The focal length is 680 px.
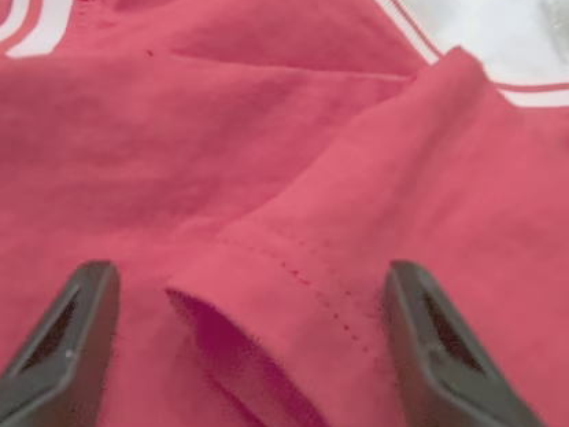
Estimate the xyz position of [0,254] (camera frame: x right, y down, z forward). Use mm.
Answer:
(-50, 7, 117)

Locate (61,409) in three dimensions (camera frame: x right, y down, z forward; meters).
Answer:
(-0.027, 0.024, 0.081)

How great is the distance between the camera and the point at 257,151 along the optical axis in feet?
0.49

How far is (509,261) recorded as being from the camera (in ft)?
0.44

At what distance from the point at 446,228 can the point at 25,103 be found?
0.09m

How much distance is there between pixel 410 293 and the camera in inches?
3.93

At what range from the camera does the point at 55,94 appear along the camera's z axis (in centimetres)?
13.6

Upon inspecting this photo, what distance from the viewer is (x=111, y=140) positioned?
0.450 feet

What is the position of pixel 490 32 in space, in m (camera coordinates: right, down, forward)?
(0.065, -0.057, 0.219)

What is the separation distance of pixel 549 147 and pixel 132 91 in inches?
3.60

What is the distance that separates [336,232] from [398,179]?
24mm

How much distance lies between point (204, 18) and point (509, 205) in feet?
0.29

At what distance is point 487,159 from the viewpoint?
149mm

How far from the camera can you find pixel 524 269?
0.433ft

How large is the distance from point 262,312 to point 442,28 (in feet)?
0.48

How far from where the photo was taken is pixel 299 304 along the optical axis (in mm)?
106

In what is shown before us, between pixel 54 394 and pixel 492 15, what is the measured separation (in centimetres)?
19.5

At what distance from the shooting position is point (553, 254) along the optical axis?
0.13 meters
